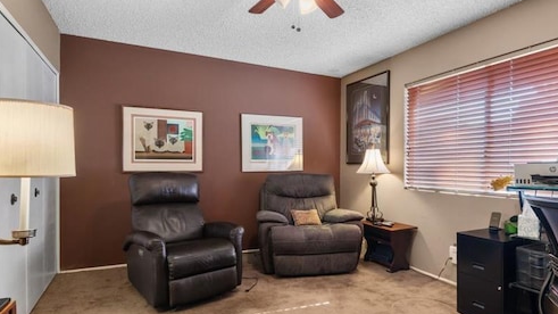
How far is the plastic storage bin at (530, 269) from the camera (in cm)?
222.5
